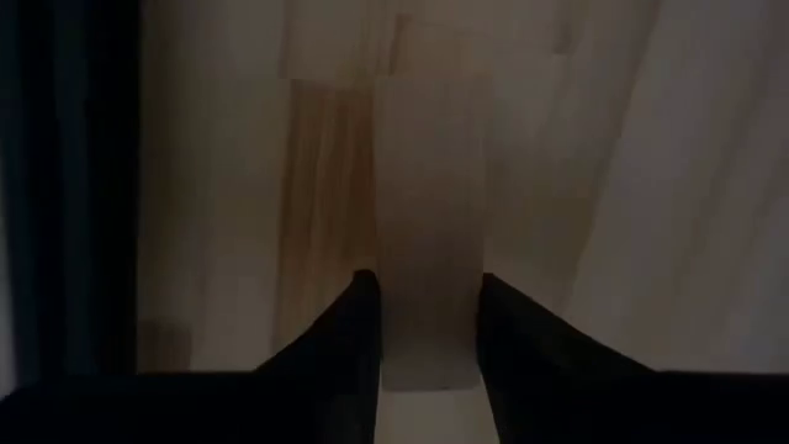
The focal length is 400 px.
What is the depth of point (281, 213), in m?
0.115
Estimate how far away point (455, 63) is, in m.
0.106
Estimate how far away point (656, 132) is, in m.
0.115
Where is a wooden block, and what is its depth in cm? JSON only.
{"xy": [428, 110], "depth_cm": 9.1}
